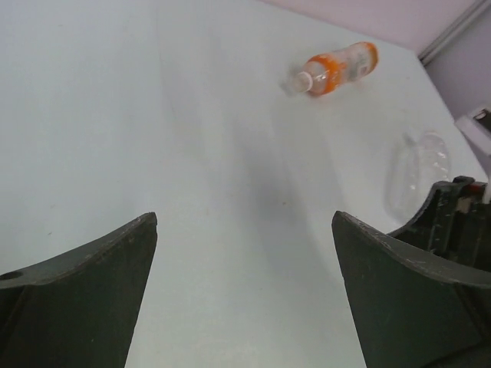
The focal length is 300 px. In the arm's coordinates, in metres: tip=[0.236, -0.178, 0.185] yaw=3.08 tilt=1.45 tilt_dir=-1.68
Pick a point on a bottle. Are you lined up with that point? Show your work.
Bottle: pixel (327, 70)
Spot straight below the gripper: (174, 294)
Error right in the image ~ 0.187 m
Error up in the image ~ 0.348 m
Image right, in the arm's axes = (cos(yaw), sin(yaw)) = (cos(3.08), sin(3.08)) = (-0.998, 0.062)
Image up, in the arm's axes = (-sin(yaw), cos(yaw)) = (-0.062, -0.998)
Move = error right * image right + error up * image up = 0.187 * (-0.998, 0.062) + 0.348 * (-0.062, -0.998) = (-0.208, -0.336) m
Target = tip + move = (0.236, -0.178) + (-0.208, -0.336) = (0.028, -0.514) m
Distance to move = sqrt((-0.208)**2 + (-0.336)**2) = 0.395 m
Lined up (within 0.02 m)? 0.395 >= 0.02, so no
